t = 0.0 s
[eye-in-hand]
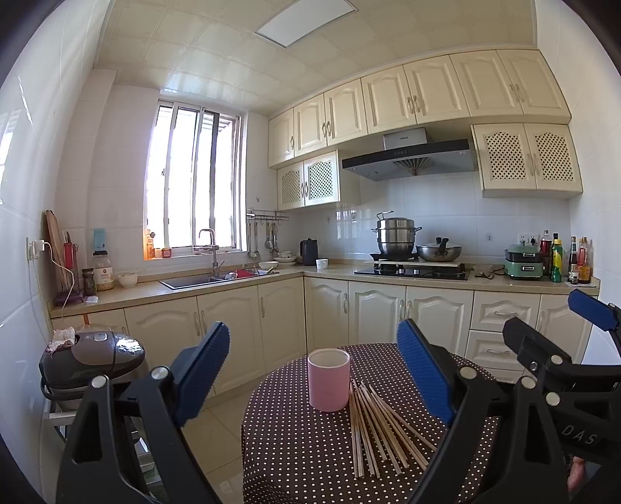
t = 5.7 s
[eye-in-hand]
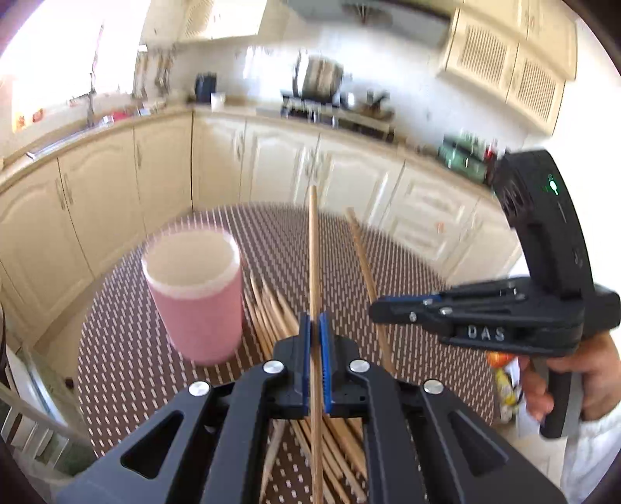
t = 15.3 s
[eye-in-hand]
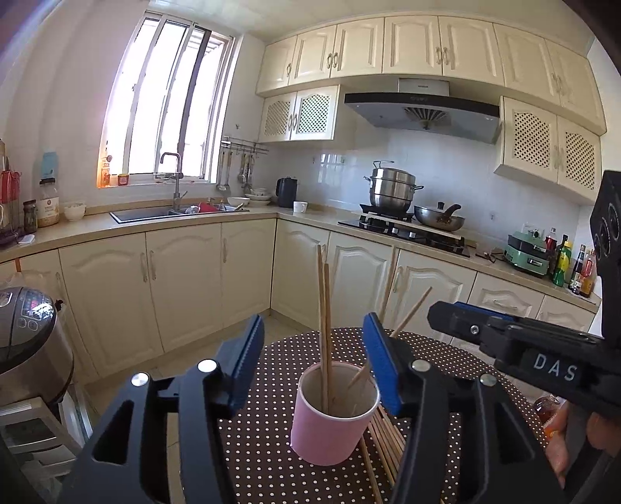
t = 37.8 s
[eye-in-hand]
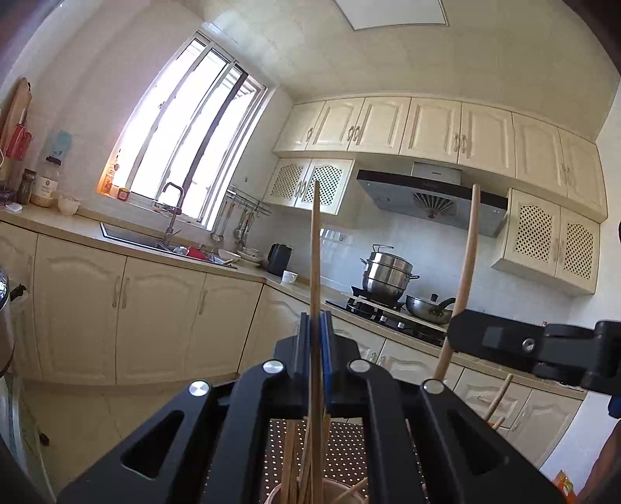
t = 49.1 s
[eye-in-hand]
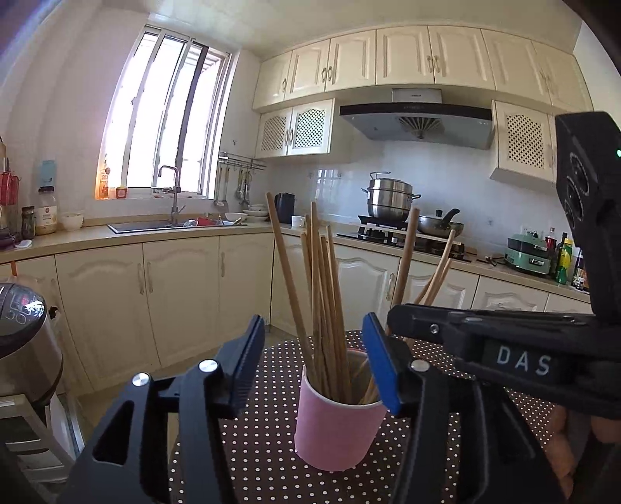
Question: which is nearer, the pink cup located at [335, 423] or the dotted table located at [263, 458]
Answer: pink cup

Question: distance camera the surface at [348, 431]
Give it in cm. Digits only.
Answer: 16

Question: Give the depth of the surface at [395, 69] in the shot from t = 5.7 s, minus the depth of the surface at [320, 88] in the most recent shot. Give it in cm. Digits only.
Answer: -36

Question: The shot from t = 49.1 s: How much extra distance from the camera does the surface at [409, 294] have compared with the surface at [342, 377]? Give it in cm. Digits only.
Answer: 99

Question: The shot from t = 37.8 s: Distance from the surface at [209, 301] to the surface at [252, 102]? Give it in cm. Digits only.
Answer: 185

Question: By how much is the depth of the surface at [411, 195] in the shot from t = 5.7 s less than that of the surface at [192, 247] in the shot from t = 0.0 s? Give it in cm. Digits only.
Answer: 76

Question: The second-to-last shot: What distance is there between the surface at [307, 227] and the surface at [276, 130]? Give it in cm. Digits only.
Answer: 102

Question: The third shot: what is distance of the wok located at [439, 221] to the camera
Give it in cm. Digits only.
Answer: 125

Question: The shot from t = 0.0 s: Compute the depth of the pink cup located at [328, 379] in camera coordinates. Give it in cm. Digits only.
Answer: 40

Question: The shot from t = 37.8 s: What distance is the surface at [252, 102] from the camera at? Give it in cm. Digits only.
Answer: 187

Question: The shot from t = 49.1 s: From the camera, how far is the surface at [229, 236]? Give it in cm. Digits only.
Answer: 134

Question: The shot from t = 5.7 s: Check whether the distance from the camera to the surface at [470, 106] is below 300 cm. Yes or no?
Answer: yes

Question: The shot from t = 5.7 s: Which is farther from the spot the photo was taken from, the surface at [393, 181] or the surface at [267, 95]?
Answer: surface at [267, 95]

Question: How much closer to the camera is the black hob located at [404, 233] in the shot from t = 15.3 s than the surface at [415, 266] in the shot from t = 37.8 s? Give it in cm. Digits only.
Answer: 32

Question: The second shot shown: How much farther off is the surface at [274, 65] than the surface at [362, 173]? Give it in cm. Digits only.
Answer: 24

